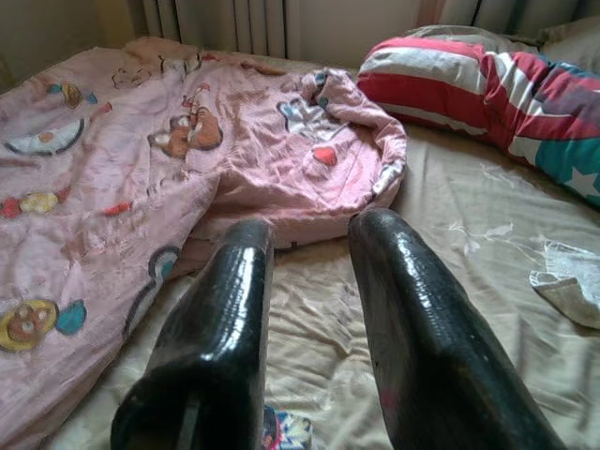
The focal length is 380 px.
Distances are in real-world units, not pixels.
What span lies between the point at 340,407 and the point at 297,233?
0.890 feet

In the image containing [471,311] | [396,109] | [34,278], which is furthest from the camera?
[396,109]

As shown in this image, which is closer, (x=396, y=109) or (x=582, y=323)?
(x=582, y=323)

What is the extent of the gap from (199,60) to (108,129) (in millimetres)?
512

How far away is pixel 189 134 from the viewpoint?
2.886ft

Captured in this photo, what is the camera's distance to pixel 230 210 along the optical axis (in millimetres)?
600

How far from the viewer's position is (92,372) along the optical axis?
0.416 meters

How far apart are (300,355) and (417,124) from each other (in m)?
0.713

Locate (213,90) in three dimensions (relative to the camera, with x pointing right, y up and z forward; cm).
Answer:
(-24.4, 36.9, 106.2)

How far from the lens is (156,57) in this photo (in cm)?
121.7

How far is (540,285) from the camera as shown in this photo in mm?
572

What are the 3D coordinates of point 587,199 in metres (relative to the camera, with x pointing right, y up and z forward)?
(0.547, 0.041, 0.709)

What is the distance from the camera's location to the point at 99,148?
2.558ft

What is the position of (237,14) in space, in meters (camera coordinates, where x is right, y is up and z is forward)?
(-0.227, 0.759, 1.375)

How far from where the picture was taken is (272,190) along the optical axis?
62.3 centimetres

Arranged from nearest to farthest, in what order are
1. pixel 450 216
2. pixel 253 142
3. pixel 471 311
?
pixel 471 311 → pixel 450 216 → pixel 253 142

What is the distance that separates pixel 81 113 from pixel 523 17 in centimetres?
129.2

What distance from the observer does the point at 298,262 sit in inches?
23.81

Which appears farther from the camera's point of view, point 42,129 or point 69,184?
point 42,129

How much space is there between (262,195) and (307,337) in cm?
23.9

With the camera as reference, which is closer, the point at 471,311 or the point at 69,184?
the point at 471,311

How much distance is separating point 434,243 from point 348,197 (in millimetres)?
173

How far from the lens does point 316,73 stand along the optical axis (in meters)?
1.030
